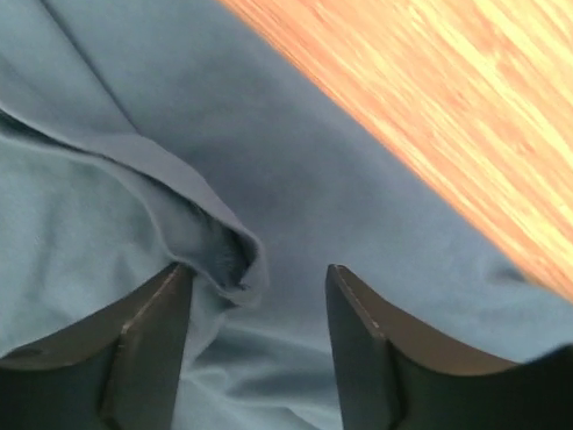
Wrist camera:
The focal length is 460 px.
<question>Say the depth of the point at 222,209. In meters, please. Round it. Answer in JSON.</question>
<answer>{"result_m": 0.15}</answer>
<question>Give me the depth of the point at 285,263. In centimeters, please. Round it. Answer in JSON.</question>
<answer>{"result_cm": 17}</answer>
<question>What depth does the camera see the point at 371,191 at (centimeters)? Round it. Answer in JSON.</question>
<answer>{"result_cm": 18}</answer>
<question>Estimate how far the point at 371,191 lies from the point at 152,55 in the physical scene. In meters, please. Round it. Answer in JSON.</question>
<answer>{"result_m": 0.09}</answer>
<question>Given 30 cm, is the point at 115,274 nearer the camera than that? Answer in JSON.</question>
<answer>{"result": true}</answer>
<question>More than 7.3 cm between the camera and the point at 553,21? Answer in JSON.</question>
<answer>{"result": true}</answer>
